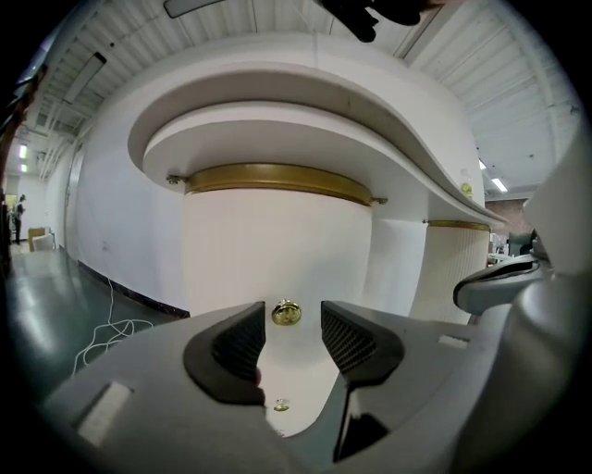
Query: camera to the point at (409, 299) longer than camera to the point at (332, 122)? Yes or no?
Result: Yes.
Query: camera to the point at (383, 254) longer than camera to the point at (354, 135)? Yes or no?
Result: Yes.
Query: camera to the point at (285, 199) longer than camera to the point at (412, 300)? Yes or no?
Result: No.
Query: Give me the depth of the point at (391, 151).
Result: ~9.1 cm.
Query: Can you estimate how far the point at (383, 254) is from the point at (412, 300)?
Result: ~31.7 cm.
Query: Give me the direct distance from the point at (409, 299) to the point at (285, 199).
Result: ~84.3 cm.
